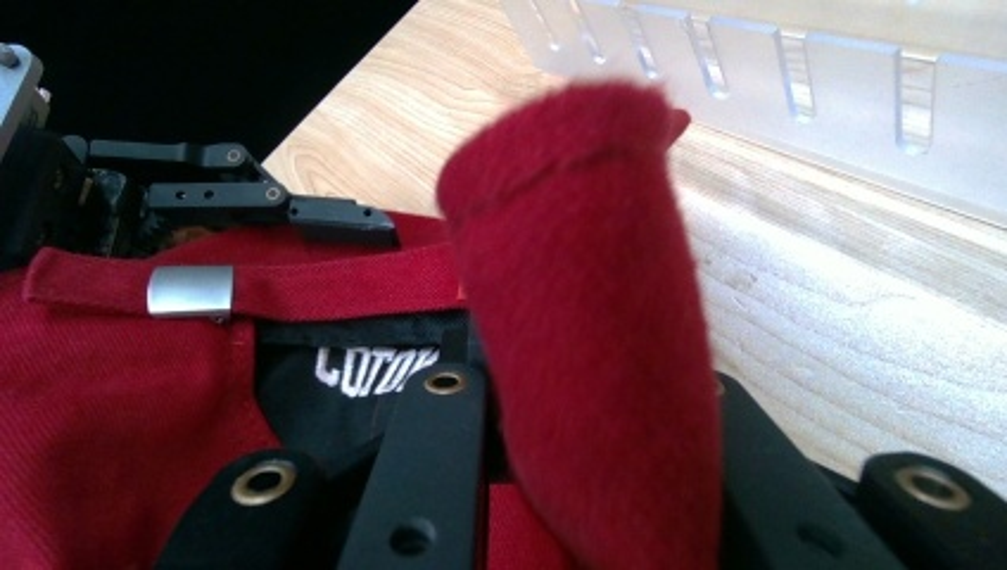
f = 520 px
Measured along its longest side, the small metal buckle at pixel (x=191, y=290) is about 2.2 cm.
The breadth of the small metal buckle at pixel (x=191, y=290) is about 1.4 cm.
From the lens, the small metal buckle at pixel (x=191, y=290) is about 14.6 cm away.
